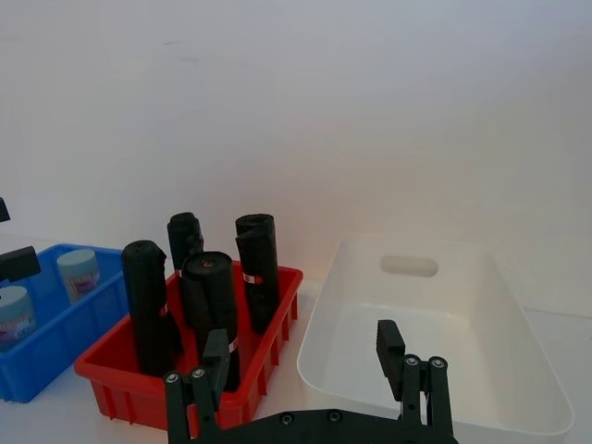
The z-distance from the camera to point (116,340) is thirty-nine centimetres.
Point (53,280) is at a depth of fifty-eight centimetres.
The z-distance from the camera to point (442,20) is forty-four centimetres.
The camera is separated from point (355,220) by fifty-seven centimetres.
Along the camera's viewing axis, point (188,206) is sixty-five centimetres out.
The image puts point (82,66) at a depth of sixty centimetres.
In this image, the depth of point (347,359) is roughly forty-five centimetres.
